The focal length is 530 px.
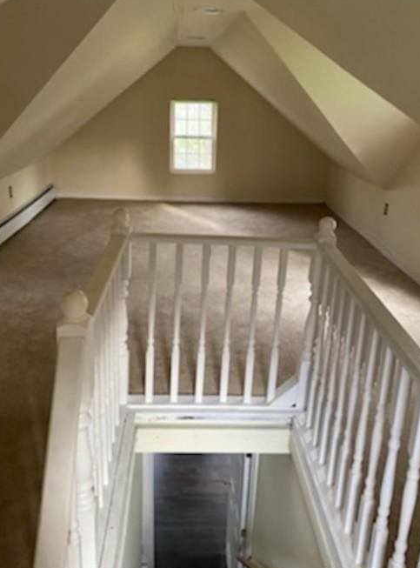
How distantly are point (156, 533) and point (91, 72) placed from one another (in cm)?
288

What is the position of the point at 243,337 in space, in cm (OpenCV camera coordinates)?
(21, 34, 336)

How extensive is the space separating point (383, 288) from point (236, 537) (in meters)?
2.52

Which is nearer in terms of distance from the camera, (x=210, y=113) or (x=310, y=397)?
(x=310, y=397)

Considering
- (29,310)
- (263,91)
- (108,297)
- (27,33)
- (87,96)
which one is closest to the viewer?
(108,297)

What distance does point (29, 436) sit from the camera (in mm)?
2445

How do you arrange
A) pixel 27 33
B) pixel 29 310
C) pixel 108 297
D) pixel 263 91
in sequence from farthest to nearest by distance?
pixel 263 91
pixel 29 310
pixel 27 33
pixel 108 297

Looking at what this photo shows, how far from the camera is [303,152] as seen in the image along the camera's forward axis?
7.68 metres

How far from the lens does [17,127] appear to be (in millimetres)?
3257

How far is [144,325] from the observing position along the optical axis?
11.3 feet

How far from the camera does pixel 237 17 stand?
13.6 ft

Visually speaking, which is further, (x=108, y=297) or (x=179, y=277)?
(x=179, y=277)

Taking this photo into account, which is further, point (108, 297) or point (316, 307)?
point (316, 307)

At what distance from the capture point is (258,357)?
308cm

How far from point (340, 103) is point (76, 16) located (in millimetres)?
2679

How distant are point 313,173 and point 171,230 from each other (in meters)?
2.72

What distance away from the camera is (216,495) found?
366 centimetres

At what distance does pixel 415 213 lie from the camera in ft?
15.8

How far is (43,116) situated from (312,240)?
2.23 meters

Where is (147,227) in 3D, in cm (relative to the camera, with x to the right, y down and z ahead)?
(-73, -66, 621)

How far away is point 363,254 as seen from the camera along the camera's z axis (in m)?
5.49

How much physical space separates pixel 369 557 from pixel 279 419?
104 centimetres

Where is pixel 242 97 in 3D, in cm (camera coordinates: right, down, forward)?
(45, -260, 740)
